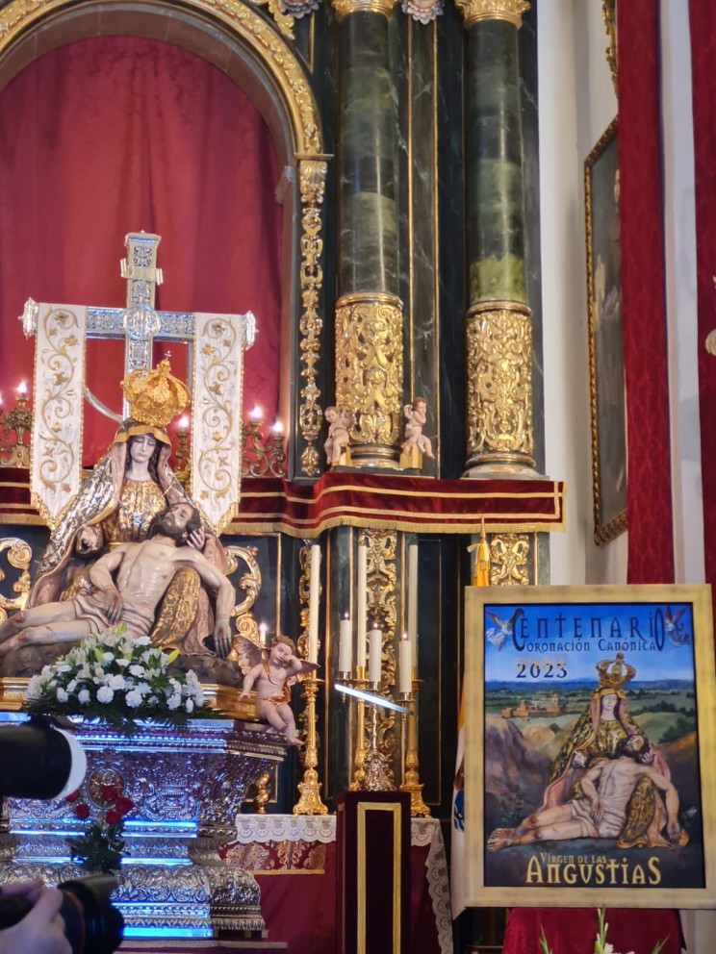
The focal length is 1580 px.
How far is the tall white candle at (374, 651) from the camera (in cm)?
853.1
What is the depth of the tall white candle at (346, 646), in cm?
866.4
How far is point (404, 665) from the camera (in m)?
8.523
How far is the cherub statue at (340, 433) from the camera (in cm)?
957.8
